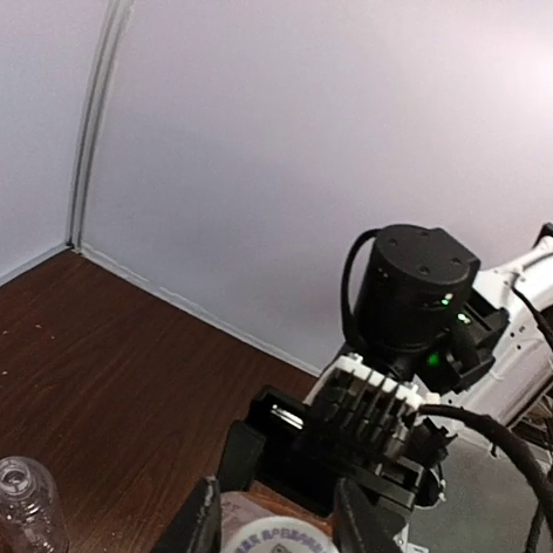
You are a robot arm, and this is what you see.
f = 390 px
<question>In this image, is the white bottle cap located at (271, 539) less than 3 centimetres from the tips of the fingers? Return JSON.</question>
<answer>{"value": true}</answer>
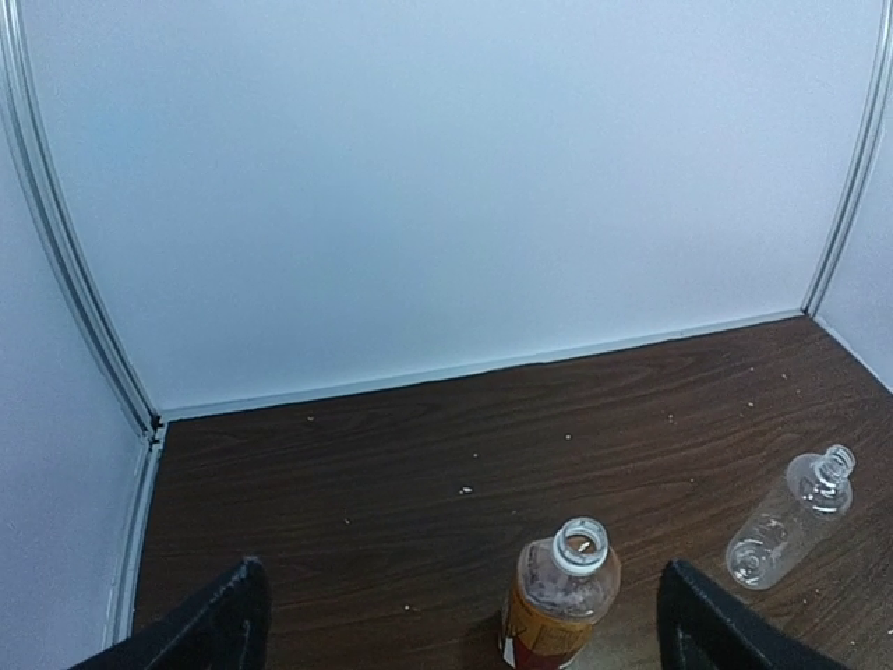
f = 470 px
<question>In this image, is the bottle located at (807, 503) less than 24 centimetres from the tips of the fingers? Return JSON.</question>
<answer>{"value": false}</answer>
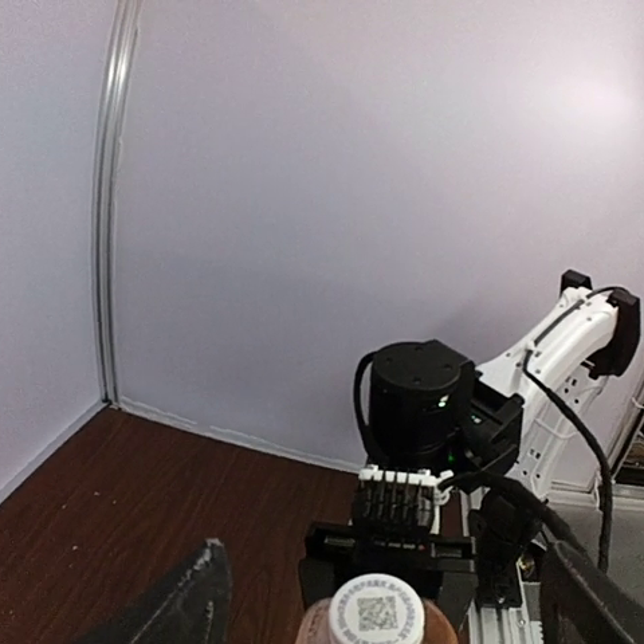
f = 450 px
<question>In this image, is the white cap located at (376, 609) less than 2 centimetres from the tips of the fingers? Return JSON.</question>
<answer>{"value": false}</answer>
